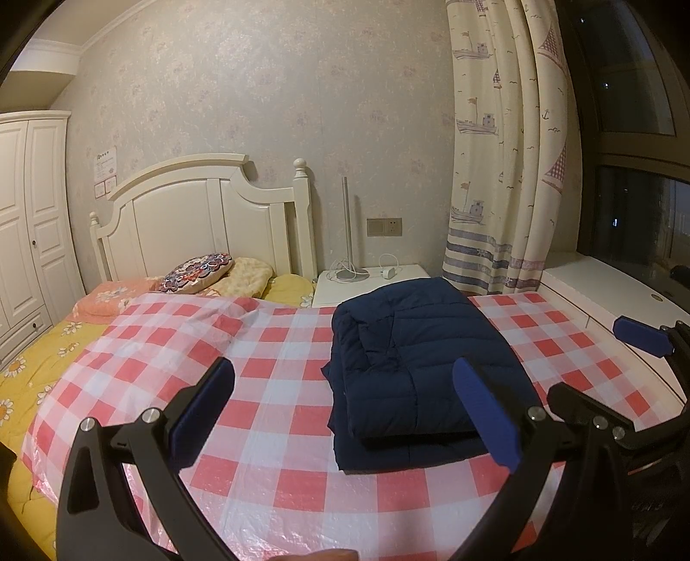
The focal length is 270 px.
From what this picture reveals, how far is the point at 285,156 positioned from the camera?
107.8 cm

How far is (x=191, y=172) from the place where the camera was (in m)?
1.029

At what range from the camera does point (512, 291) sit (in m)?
0.633

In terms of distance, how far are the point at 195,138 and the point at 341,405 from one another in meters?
1.339

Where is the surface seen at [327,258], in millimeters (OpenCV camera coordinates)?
(-83, -123, 1249)

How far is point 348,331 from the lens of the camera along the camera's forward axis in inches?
14.22

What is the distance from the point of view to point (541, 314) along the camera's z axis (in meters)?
0.501

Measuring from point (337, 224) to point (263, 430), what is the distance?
1010mm

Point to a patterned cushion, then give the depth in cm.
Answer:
(199,272), 90.9 cm

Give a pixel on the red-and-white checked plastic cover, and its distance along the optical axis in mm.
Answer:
[276,371], 414 mm

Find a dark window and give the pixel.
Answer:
(638,216)

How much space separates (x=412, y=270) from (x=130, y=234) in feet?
5.047

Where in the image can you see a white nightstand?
(375, 281)

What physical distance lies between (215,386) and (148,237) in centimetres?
148.8

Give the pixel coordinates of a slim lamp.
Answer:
(347,229)

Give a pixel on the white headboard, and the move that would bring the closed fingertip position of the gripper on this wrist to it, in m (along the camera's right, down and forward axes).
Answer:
(203,225), offset (-0.685, -0.322, 1.004)

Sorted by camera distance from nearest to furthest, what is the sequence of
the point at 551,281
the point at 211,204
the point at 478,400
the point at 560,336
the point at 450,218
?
1. the point at 478,400
2. the point at 560,336
3. the point at 551,281
4. the point at 450,218
5. the point at 211,204

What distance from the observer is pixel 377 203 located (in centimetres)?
116.5

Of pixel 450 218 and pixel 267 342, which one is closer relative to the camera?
pixel 267 342

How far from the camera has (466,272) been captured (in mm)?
946

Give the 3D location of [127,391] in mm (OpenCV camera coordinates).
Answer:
(-326, 161, 274)

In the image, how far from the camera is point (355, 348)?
328 millimetres

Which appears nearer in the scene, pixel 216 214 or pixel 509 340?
pixel 509 340
